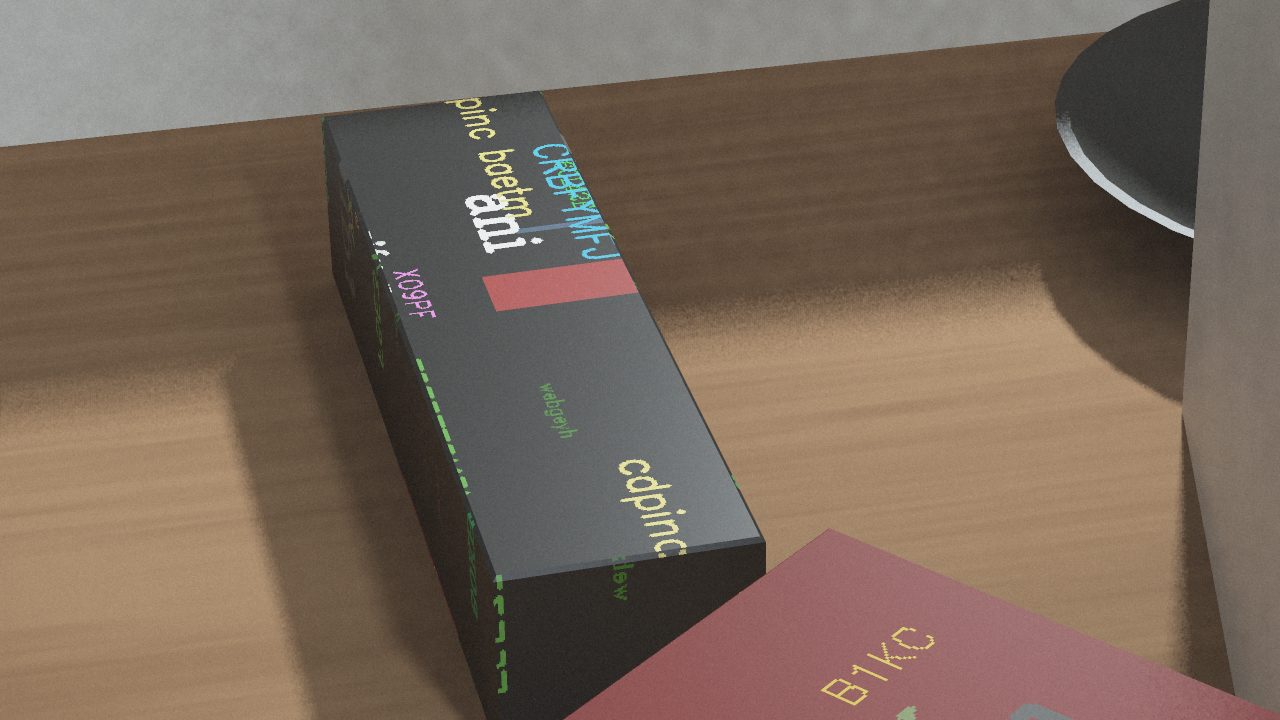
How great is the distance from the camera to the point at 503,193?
709 mm

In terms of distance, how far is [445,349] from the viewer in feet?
2.15

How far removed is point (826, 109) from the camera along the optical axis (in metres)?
0.83

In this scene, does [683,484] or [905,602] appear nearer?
[905,602]

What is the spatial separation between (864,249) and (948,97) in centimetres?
7.8

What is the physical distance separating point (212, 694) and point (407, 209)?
0.397 feet

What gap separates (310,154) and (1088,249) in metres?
0.18

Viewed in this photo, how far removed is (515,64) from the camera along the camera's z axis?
35.37 inches

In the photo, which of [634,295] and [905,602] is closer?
[905,602]

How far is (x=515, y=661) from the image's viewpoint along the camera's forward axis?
1.962 ft

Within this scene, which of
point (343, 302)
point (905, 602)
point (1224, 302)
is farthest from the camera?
point (343, 302)

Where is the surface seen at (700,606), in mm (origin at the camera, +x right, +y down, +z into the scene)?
(10, 42, 601)

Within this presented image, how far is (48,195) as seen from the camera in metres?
0.80

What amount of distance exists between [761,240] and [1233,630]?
18.2 cm

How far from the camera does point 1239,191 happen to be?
0.62m

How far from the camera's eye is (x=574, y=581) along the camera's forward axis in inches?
23.34

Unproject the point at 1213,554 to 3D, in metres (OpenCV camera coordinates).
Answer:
(0.106, 0.036, 0.654)

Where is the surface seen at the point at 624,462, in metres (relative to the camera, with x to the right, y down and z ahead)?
(-0.003, 0.018, 0.619)

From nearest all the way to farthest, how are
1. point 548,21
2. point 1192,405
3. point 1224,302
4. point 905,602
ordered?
1. point 905,602
2. point 1224,302
3. point 1192,405
4. point 548,21

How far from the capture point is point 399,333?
2.178 feet

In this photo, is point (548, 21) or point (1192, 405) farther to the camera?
point (548, 21)

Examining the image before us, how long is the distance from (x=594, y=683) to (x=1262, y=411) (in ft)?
0.40

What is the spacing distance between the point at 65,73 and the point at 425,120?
169 millimetres
